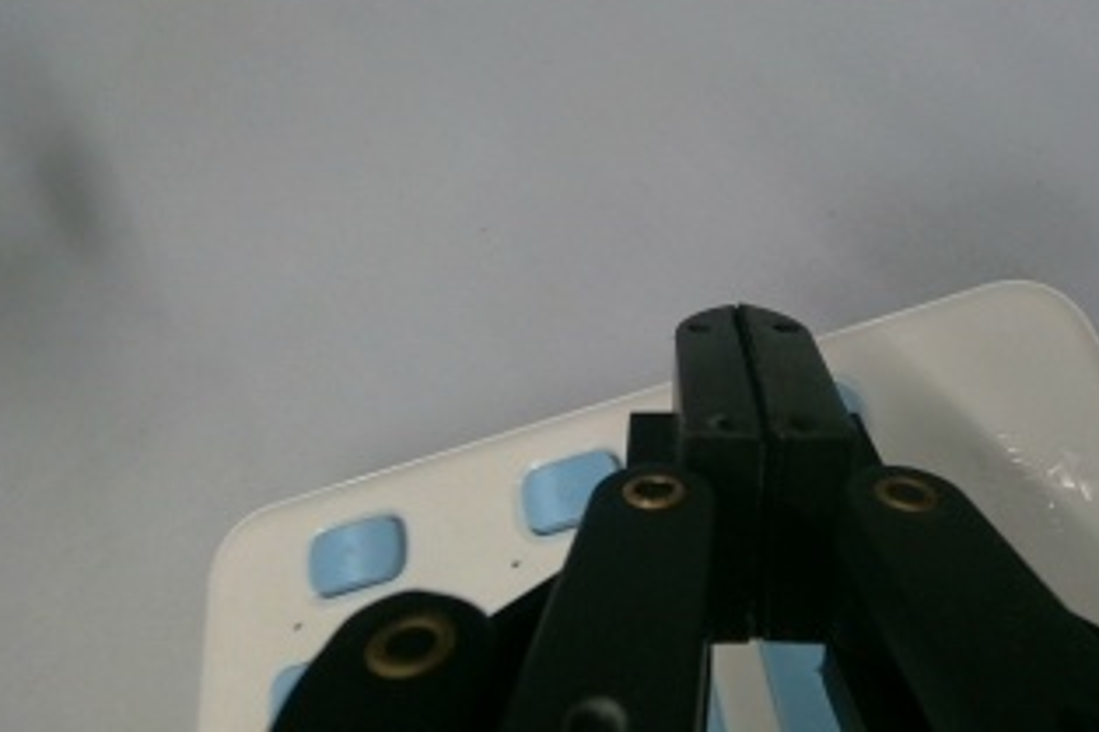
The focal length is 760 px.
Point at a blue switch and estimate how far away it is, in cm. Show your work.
Location: (355, 558)
Opposite edges: (348, 523), (366, 583)
Size in pixels = sqrt((366 - 348)**2 + (583 - 523)**2) = 63 px
Physical size ~ 1.2 cm
Depth = focal length * physical size / size in pixels = 760 * 1.2 / 63 = 14.5 cm
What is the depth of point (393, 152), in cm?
22.3
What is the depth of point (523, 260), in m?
0.19
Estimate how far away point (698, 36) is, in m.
0.21
